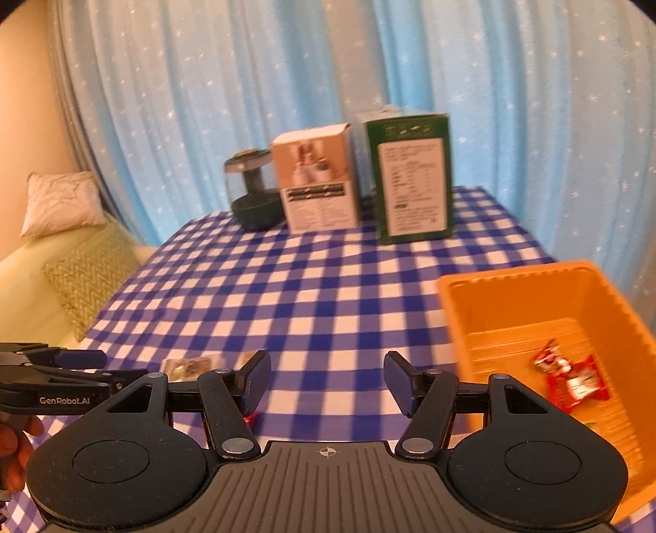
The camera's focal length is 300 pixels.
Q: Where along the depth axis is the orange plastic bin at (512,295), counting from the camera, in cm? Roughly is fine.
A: Approx. 29 centimetres
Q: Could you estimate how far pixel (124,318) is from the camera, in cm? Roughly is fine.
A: Approx. 46 centimetres
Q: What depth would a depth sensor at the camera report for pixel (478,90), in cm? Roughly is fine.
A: Approx. 53 centimetres
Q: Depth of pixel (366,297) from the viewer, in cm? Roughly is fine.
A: Approx. 40 centimetres
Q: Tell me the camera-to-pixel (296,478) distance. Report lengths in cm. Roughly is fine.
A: Approx. 5 centimetres
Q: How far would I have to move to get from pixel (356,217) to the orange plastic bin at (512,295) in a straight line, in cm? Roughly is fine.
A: Approx. 34 centimetres
